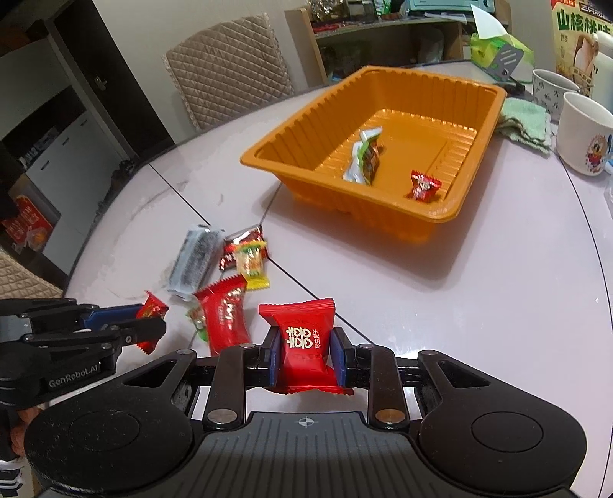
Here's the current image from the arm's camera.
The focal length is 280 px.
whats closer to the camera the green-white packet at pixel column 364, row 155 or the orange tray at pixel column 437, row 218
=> The orange tray.
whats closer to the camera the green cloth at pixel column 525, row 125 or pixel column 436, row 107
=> The green cloth at pixel column 525, row 125.
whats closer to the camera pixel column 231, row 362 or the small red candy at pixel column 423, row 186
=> Pixel column 231, row 362.
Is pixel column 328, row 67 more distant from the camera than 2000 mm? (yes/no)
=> No.
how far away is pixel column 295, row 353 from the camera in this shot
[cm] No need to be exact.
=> Approx. 13 cm.
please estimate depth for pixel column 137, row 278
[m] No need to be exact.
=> Approx. 0.32 m.
